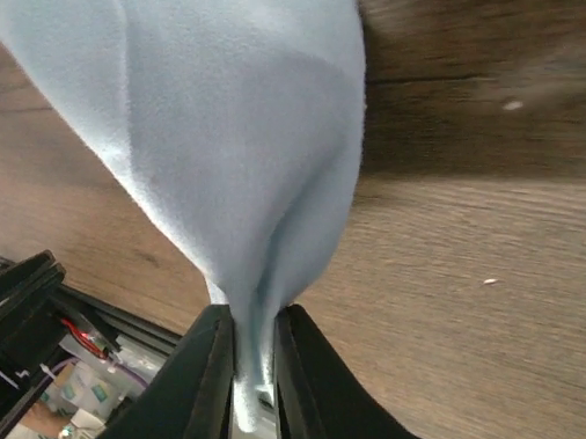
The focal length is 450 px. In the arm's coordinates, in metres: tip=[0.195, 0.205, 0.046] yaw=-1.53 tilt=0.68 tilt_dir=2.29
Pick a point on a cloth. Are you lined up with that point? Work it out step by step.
Cloth: pixel (182, 21)
Going straight down, the gripper lands at: (255, 326)
Error right in the image ≈ -0.040 m
Error up in the image ≈ 0.042 m
Image right, in the arm's axes = (cos(yaw), sin(yaw)) = (cos(-1.53), sin(-1.53)) = (0.041, -0.999)
Image up, in the arm's axes = (-sin(yaw), cos(yaw)) = (0.999, 0.041)
Move = error right · image right + error up · image up = -0.040 · (0.041, -0.999) + 0.042 · (0.999, 0.041) = (0.040, 0.042) m
New position = tip + move = (0.195, 0.205) + (0.040, 0.042) = (0.235, 0.247) m
Distance to move = √(0.040² + 0.042²) = 0.058 m
Lined up (within 0.02 m)? 0.058 ≥ 0.02, so no
